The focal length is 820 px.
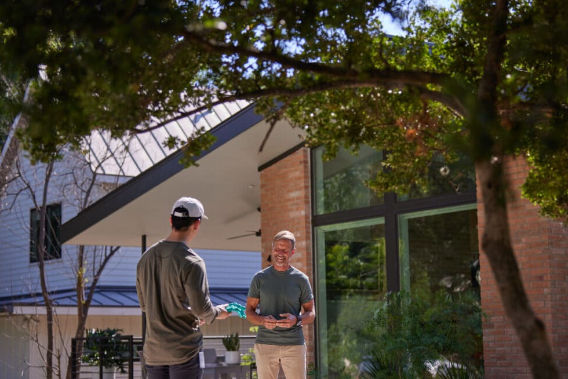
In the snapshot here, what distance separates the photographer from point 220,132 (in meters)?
10.1

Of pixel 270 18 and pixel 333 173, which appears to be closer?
pixel 270 18

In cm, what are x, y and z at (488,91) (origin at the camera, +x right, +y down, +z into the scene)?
(97, -46, 390)

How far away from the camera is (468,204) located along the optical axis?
30.2 feet

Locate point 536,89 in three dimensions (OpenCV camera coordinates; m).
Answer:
(1.34, -0.53, 4.35)

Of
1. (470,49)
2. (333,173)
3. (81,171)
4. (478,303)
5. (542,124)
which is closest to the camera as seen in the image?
(542,124)

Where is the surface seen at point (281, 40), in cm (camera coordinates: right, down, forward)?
(-1, -86, 470)

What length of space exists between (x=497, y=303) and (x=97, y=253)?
11.8m

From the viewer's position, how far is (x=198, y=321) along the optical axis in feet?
16.4

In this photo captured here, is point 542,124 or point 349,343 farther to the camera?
point 349,343

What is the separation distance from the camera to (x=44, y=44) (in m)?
4.02

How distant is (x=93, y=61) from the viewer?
354 centimetres

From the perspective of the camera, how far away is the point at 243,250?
17.2m

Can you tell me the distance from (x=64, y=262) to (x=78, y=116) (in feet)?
55.1

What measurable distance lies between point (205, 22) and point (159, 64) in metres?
0.40

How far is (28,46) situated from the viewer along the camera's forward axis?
151 inches

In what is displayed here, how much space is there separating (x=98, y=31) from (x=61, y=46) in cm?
113

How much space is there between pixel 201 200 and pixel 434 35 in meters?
7.65

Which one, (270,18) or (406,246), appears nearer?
(270,18)

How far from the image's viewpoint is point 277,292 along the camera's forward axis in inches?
247

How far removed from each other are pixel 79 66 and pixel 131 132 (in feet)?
2.37

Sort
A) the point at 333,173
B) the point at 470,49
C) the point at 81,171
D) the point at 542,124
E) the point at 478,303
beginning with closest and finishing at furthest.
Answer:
the point at 542,124 < the point at 470,49 < the point at 478,303 < the point at 333,173 < the point at 81,171

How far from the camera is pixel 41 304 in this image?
17944 millimetres
